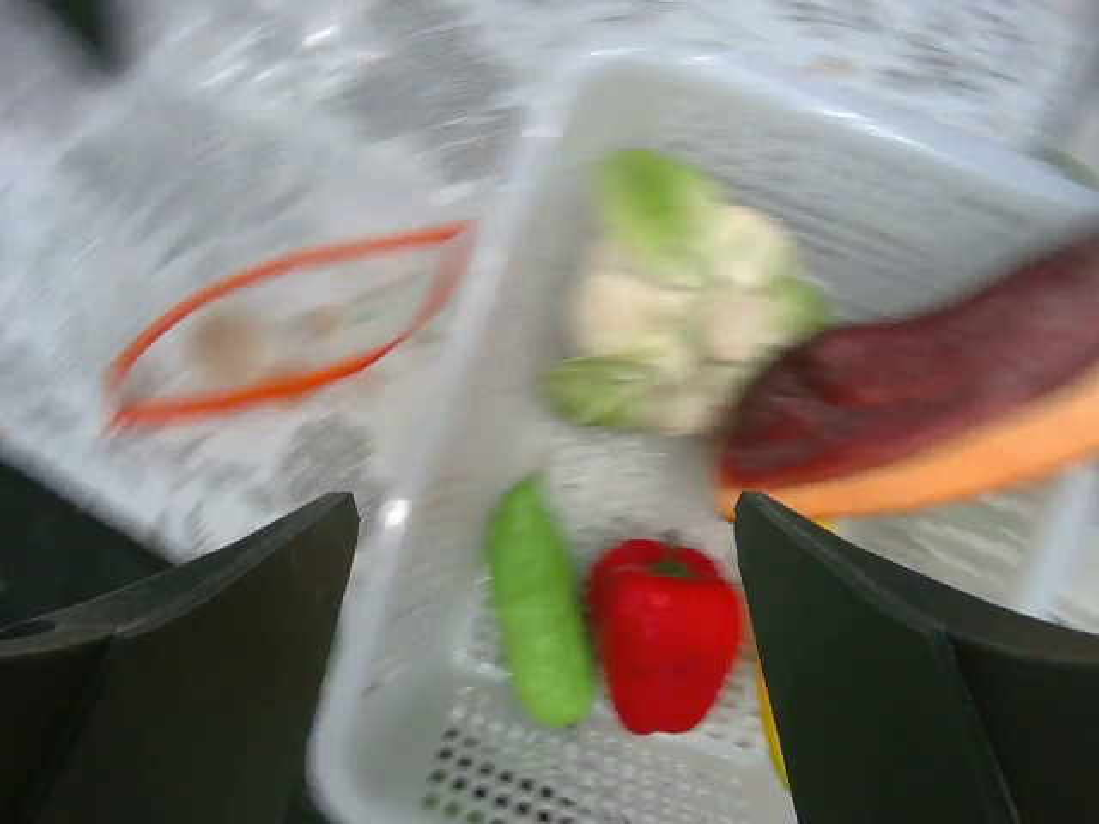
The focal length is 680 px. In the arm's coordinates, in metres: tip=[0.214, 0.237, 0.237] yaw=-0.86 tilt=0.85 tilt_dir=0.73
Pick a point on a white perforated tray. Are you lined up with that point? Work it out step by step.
White perforated tray: at (787, 158)
Where the gripper would land if lowered vertically: (555, 447)
Error right in the picture ≈ 0.096 m
Error up in the picture ≈ 0.126 m
Picture right, in the arm's axes = (cos(yaw), sin(yaw)) = (cos(-0.86), sin(-0.86)) = (0.652, -0.758)
Picture up, in the arm's axes = (-sin(yaw), cos(yaw)) = (0.758, 0.652)
Move = error right * picture right + error up * picture up = 0.096 * (0.652, -0.758) + 0.126 * (0.758, 0.652) = (0.158, 0.009) m
Goal = tip + move = (0.214, 0.237) + (0.158, 0.009) = (0.372, 0.246) m
Length of the move = sqrt(0.158^2 + 0.009^2) = 0.158 m
Lined up (within 0.02 m)? 0.158 >= 0.02, so no
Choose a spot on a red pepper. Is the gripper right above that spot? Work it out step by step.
Red pepper: at (665, 610)
Where the gripper would land if lowered vertically: (555, 447)
Error right in the picture ≈ 0.050 m
Error up in the picture ≈ -0.068 m
Picture right, in the arm's axes = (cos(yaw), sin(yaw)) = (cos(-0.86), sin(-0.86)) = (0.652, -0.758)
Picture up, in the arm's axes = (-sin(yaw), cos(yaw)) = (0.758, 0.652)
Move = error right * picture right + error up * picture up = 0.050 * (0.652, -0.758) + (-0.068) * (0.758, 0.652) = (-0.019, -0.082) m
Goal = tip + move = (0.214, 0.237) + (-0.019, -0.082) = (0.195, 0.155) m
Length of the move = sqrt((-0.019)^2 + (-0.082)^2) = 0.084 m
Lined up (within 0.02 m)? 0.084 >= 0.02, so no
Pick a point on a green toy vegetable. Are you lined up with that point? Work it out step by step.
Green toy vegetable: at (536, 591)
Where the gripper would land if lowered vertically: (555, 447)
Error right in the picture ≈ -0.008 m
Error up in the picture ≈ -0.067 m
Picture right, in the arm's axes = (cos(yaw), sin(yaw)) = (cos(-0.86), sin(-0.86)) = (0.652, -0.758)
Picture up, in the arm's axes = (-sin(yaw), cos(yaw)) = (0.758, 0.652)
Move = error right * picture right + error up * picture up = -0.008 * (0.652, -0.758) + (-0.067) * (0.758, 0.652) = (-0.056, -0.038) m
Goal = tip + move = (0.214, 0.237) + (-0.056, -0.038) = (0.158, 0.199) m
Length of the move = sqrt((-0.056)^2 + (-0.038)^2) = 0.068 m
Lined up (within 0.02 m)? 0.068 >= 0.02, so no
